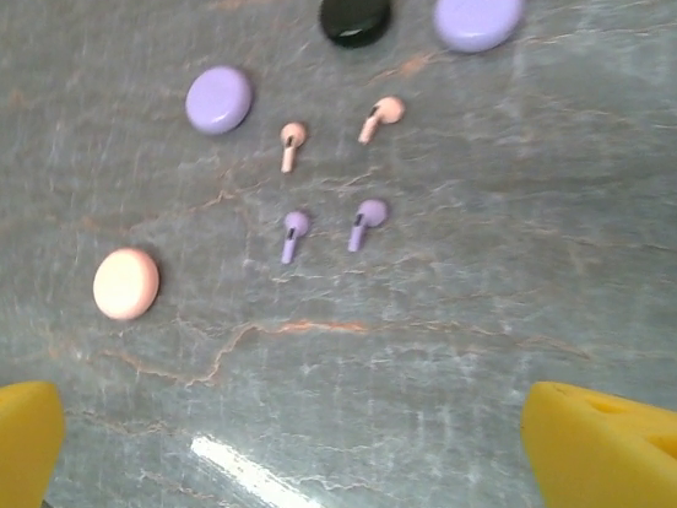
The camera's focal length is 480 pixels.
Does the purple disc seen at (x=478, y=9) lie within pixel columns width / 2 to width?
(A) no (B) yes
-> B
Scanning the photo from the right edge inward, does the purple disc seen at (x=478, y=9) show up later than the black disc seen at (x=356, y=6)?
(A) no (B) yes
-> A
